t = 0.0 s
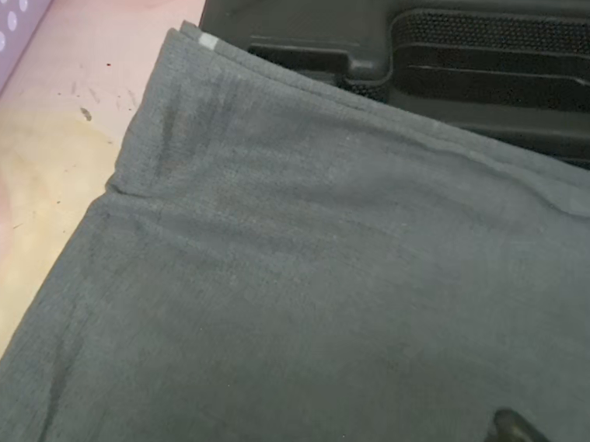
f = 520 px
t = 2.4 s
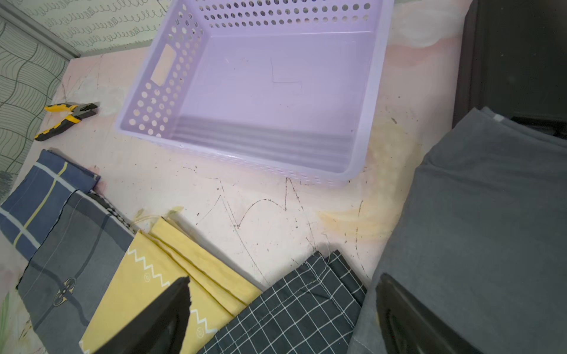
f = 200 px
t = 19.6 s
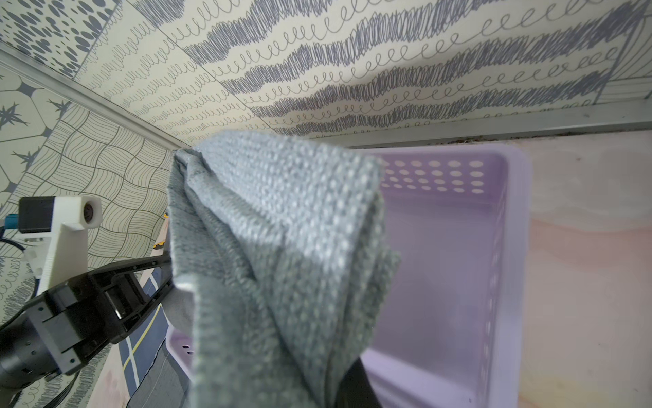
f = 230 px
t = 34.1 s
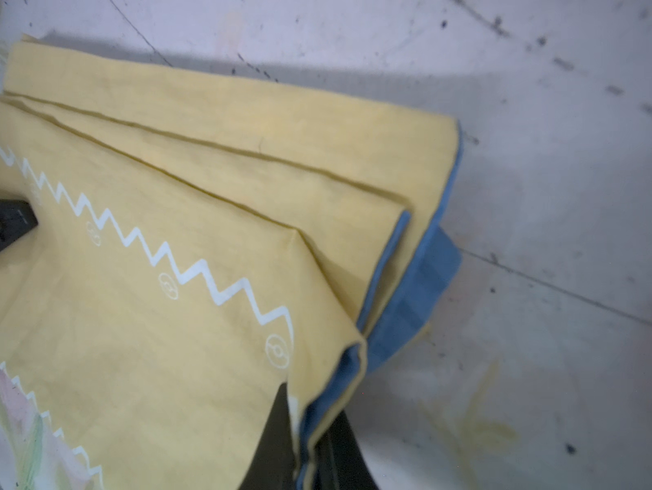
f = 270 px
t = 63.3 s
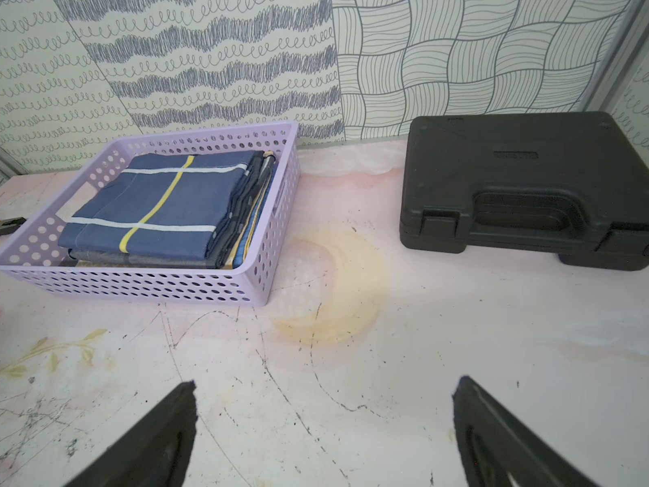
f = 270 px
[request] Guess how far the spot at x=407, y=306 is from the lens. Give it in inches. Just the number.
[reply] 11.7
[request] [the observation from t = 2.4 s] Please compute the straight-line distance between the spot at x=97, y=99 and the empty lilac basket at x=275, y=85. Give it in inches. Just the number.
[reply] 17.6
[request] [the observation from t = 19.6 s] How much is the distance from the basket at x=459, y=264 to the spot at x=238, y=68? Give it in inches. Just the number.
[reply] 13.3
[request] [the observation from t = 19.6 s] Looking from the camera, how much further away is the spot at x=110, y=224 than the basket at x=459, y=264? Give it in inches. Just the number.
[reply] 13.7
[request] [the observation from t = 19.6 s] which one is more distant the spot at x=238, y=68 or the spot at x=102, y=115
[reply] spot at x=102, y=115
